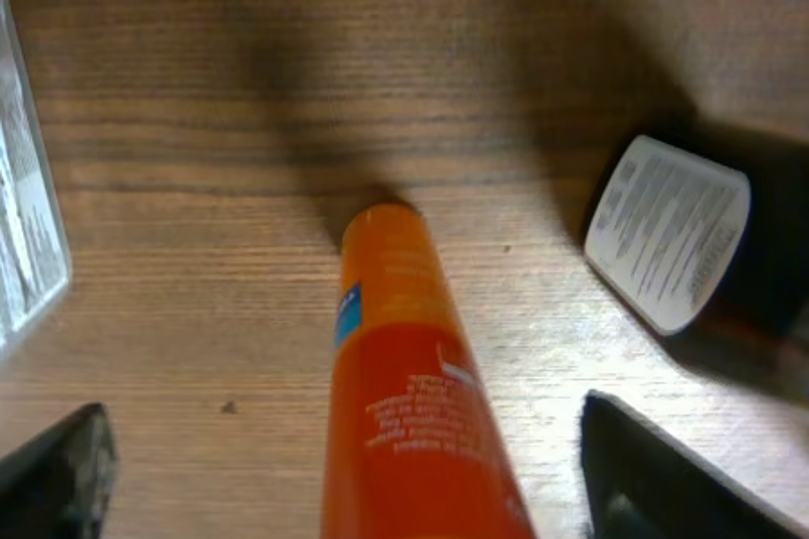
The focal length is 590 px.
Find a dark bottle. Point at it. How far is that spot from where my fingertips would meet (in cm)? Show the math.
Where the fingertips would meet: pixel (321, 436), depth: about 9.5 cm
Dark bottle: pixel (698, 251), depth: about 12.0 cm
Ahead = object depth - fingertip depth = 12.0 - 9.5 = 2.5 cm
Right of the fingertips: about 7.8 cm
Down from the fingertips: about -2.9 cm
Total distance = sqrt(ahead^2 + right^2 + down^2) = sqrt(2.5^2 + 7.8^2 + (-2.9)^2) = 8.7 cm
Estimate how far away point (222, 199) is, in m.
0.18
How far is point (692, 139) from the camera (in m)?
0.15
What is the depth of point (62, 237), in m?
0.18
